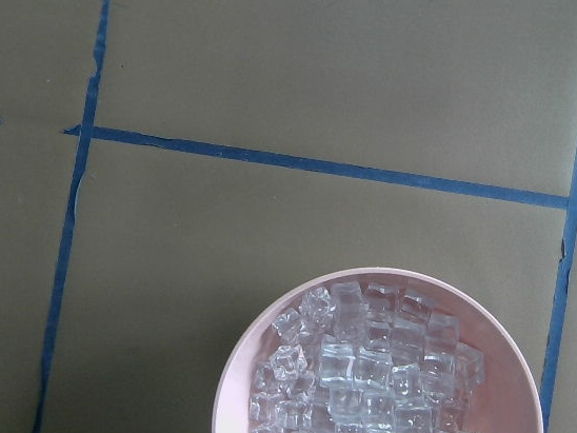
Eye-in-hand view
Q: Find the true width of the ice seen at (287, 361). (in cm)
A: Around 2.3 cm, I'd say.
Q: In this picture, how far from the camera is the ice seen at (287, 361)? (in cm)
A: Around 34.3 cm.
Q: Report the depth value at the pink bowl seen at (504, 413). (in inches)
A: Maybe 12.9 in.
